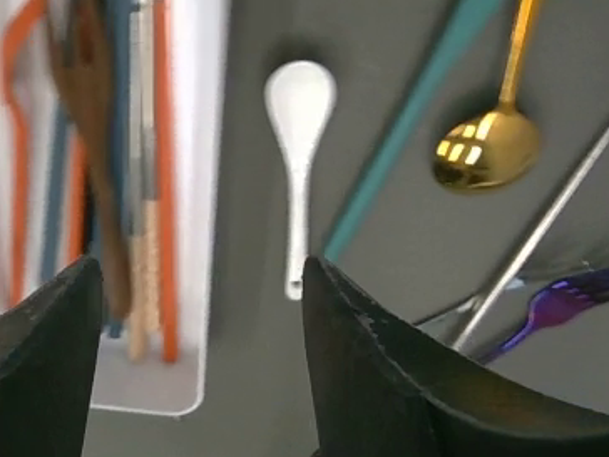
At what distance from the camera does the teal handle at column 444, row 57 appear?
Approximately 0.246 metres.
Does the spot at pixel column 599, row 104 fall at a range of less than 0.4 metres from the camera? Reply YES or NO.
YES.
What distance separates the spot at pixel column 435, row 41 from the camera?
Approximately 0.250 metres.
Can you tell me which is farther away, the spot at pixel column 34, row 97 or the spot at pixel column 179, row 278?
The spot at pixel column 179, row 278.
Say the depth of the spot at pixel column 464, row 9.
Approximately 0.234 metres.
